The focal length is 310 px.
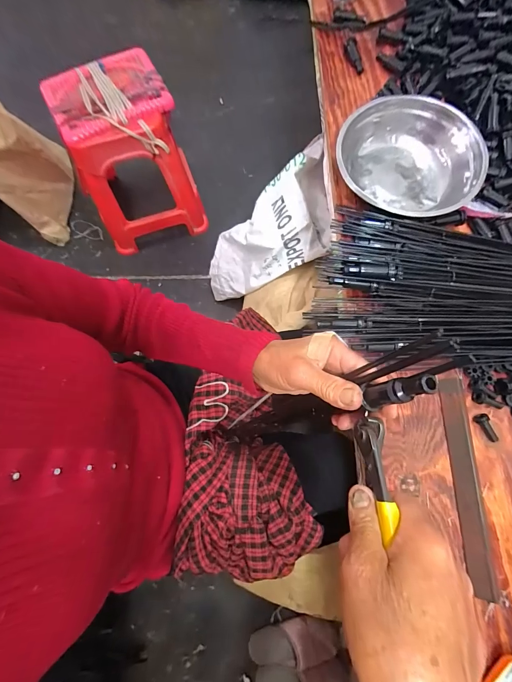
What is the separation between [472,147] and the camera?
1.512 feet

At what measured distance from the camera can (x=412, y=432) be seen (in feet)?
1.410

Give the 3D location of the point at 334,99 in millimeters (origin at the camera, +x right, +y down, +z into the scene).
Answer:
(150, -460, 586)

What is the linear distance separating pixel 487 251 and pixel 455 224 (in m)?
0.092

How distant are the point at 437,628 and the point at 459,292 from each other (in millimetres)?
395

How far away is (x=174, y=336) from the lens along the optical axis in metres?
0.370

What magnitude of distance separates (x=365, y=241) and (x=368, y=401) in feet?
1.019

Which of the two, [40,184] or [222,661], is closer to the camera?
[222,661]

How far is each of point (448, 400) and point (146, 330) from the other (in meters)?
0.426

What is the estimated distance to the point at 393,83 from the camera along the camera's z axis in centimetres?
56.6

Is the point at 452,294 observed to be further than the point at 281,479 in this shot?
No

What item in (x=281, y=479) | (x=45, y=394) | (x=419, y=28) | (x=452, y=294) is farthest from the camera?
(x=419, y=28)

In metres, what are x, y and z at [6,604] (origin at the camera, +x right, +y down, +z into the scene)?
(-0.132, 0.140, 0.163)

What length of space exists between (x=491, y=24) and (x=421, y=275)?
0.568 metres

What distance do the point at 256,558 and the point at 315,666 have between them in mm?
824

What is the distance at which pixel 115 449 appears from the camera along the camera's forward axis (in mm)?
278

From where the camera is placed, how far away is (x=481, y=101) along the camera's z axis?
0.541 m

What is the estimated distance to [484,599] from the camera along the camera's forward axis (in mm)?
373

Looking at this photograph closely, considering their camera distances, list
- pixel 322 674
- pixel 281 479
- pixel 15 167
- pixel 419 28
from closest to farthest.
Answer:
pixel 281 479, pixel 419 28, pixel 322 674, pixel 15 167

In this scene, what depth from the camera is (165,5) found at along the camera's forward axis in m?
1.768

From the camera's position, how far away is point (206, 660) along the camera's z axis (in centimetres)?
101.6

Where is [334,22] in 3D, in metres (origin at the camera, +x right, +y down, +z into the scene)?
(0.158, -0.645, 0.622)
